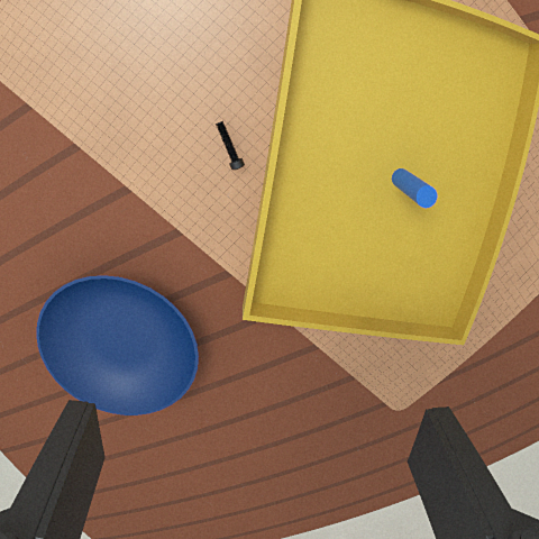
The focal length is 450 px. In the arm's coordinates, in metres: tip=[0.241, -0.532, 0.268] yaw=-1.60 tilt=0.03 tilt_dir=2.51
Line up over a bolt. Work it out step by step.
Bolt: pixel (229, 147)
Going straight down, the gripper lands at: (249, 175)
Gap right in the image ≈ -0.019 m
Gap up in the image ≈ 0.026 m
Image right, in the arm's axes = (cos(yaw), sin(yaw)) = (cos(-1.60), sin(-1.60)) = (-0.029, -1.000)
Image up, in the arm's axes = (-sin(yaw), cos(yaw)) = (1.000, -0.029)
Move = gap right · image right + gap up · image up = -0.019 · (-0.029, -1.000) + 0.026 · (1.000, -0.029) = (0.027, 0.018) m
Goal = tip + move = (0.241, -0.532) + (0.027, 0.018) = (0.268, -0.514) m
Distance to move = √(0.027² + 0.018²) = 0.032 m
Lined up before the move (within 0.02 m)? 0.032 ≥ 0.02, so no
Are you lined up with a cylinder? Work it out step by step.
Cylinder: pixel (414, 188)
Going straight down, the gripper lands at: (249, 175)
Gap right in the image ≈ 0.129 m
Gap up in the image ≈ 0.013 m (as if seen from straight overhead; perspective puts the point's pixel below the landing spot)
Image right, in the arm's axes = (cos(yaw), sin(yaw)) = (cos(-1.60), sin(-1.60)) = (-0.029, -1.000)
Image up, in the arm's axes = (-sin(yaw), cos(yaw)) = (1.000, -0.029)
Move = gap right · image right + gap up · image up = 0.129 · (-0.029, -1.000) + 0.013 · (1.000, -0.029) = (0.009, -0.129) m
Goal = tip + move = (0.241, -0.532) + (0.009, -0.129) = (0.250, -0.661) m
Distance to move = √(0.009² + (-0.129)²) = 0.129 m
Lined up (within 0.02 m)? 0.129 ≥ 0.02, so no
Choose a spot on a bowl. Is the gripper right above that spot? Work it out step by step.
Bowl: pixel (117, 345)
Going straight down, the gripper lands at: (249, 175)
Gap right in the image ≈ -0.131 m
Gap up in the image ≈ -0.184 m
Image right, in the arm's axes = (cos(yaw), sin(yaw)) = (cos(-1.60), sin(-1.60)) = (-0.029, -1.000)
Image up, in the arm's axes = (-sin(yaw), cos(yaw)) = (1.000, -0.029)
Move = gap right · image right + gap up · image up = -0.131 · (-0.029, -1.000) + (-0.184) · (1.000, -0.029) = (-0.180, 0.136) m
Goal = tip + move = (0.241, -0.532) + (-0.180, 0.136) = (0.061, -0.396) m
Distance to move = √((-0.180)² + 0.136²) = 0.226 m
Lined up (within 0.02 m)? 0.226 ≥ 0.02, so no
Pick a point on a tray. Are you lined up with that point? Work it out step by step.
Tray: pixel (375, 122)
Going straight down, the gripper lands at: (249, 175)
Gap right in the image ≈ 0.107 m
Gap up in the image ≈ 0.056 m
Image right, in the arm's axes = (cos(yaw), sin(yaw)) = (cos(-1.60), sin(-1.60)) = (-0.029, -1.000)
Image up, in the arm's axes = (-sin(yaw), cos(yaw)) = (1.000, -0.029)
Move = gap right · image right + gap up · image up = 0.107 · (-0.029, -1.000) + 0.056 · (1.000, -0.029) = (0.053, -0.109) m
Goal = tip + move = (0.241, -0.532) + (0.053, -0.109) = (0.294, -0.641) m
Distance to move = √(0.053² + (-0.109)²) = 0.121 m
Lined up (within 0.02 m)? 0.121 ≥ 0.02, so no
